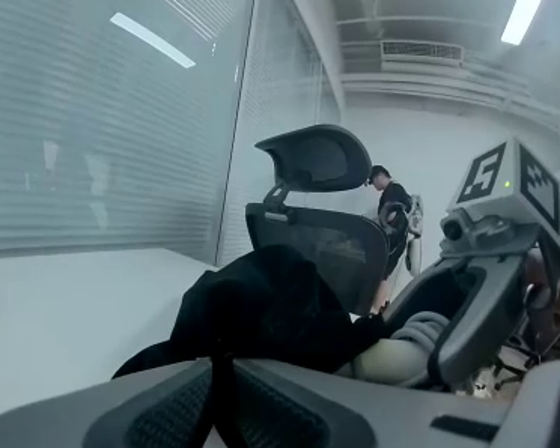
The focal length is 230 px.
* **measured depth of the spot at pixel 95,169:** 40 cm
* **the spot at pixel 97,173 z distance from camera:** 40 cm
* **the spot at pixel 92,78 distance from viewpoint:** 35 cm
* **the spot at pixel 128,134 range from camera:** 47 cm
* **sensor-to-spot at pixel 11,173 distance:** 23 cm
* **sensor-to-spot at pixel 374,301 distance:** 52 cm
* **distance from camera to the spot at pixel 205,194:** 78 cm
